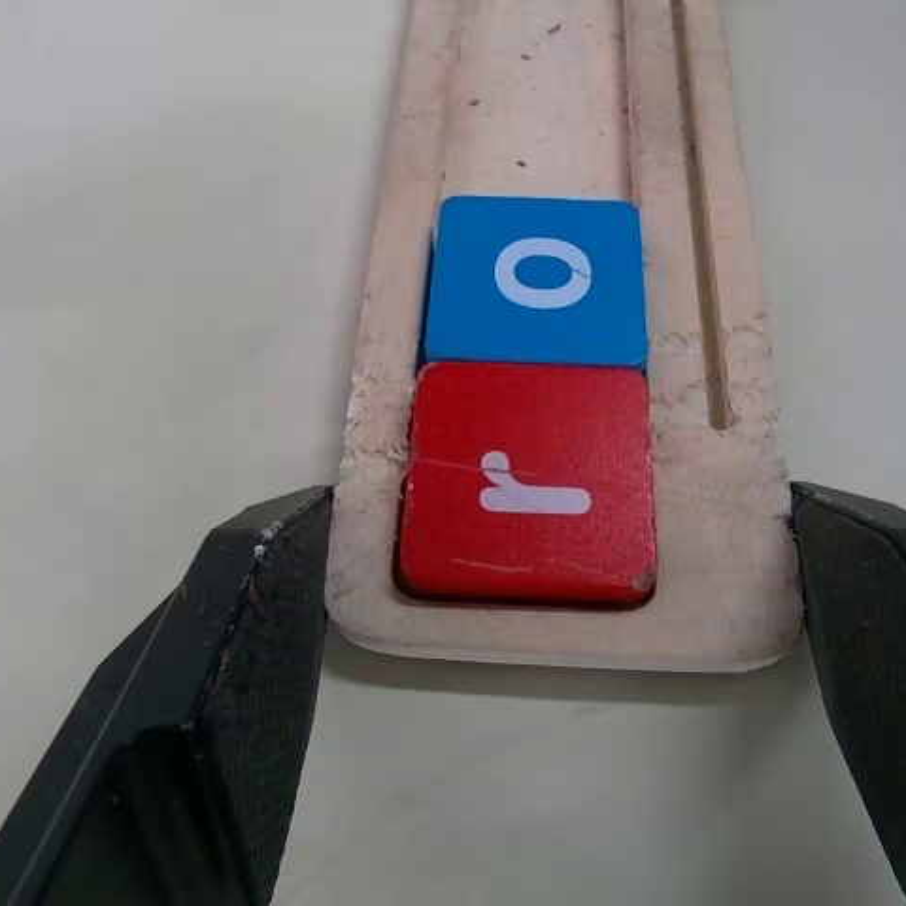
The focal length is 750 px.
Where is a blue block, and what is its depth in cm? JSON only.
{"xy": [535, 274], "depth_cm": 10.8}
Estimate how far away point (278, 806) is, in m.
0.076
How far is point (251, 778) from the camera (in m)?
0.069
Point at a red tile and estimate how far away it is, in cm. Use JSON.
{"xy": [531, 486], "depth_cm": 9.5}
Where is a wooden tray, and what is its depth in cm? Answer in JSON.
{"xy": [572, 99], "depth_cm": 13.6}
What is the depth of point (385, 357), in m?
0.108
